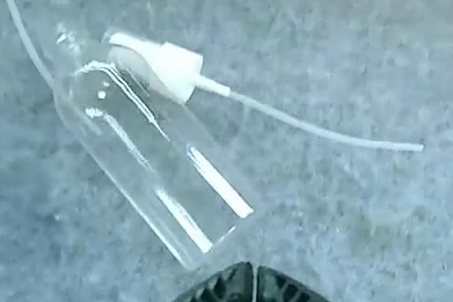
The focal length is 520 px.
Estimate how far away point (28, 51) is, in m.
0.230
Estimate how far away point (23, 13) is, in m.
0.235
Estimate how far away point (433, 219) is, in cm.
25.8
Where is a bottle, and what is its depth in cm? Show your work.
Location: (146, 140)
Edges: (58, 33), (227, 239)
Span in the image = √((227 - 58)² + (239 - 33)²) = 266 px
Actual span ≈ 12.0 cm
Distance from the camera = focal length · actual span / span in the image = 520 · 12.0 / 266 = 23.5 cm
